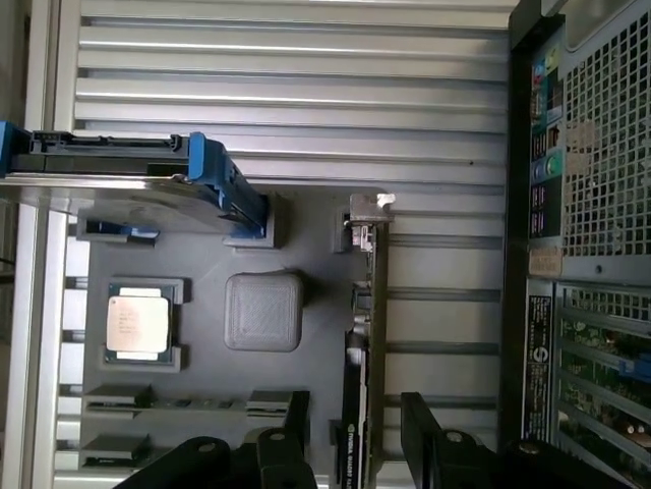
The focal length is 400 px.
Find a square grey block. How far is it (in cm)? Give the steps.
Pixel: (262, 315)
Edges: (225, 310), (301, 313)
Apparent size = sqrt((301 - 225)^2 + (313 - 310)^2) = 76 px
Real size: about 2.9 cm
Distance from the camera = focal length * real size / apparent size = 400 * 2.9 / 76 = 15.3 cm
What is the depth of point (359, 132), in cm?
30.3
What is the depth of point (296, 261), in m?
0.291
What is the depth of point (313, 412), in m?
0.287
